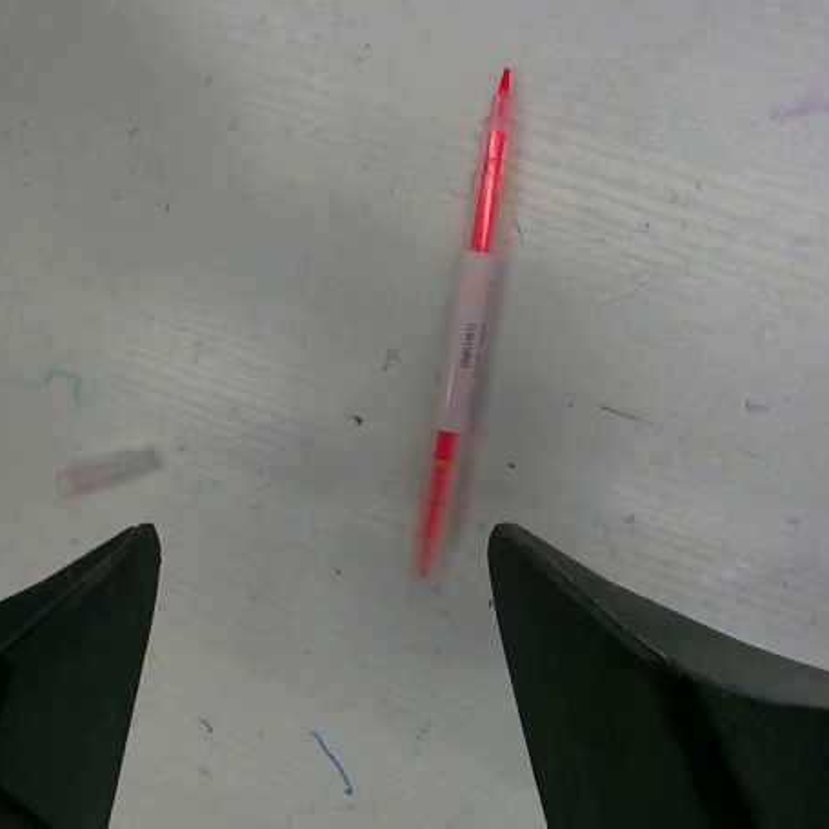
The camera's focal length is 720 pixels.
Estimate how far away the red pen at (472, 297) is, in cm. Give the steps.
True size: about 13.7 cm
Edges: (425, 576), (510, 81)
Apparent size = sqrt((510 - 425)^2 + (576 - 81)^2) = 502 px
Distance from the camera = focal length * true size / apparent size = 720 * 13.7 / 502 = 19.6 cm
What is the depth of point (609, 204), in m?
0.18
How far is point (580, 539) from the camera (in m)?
0.20
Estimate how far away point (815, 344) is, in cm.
17.5
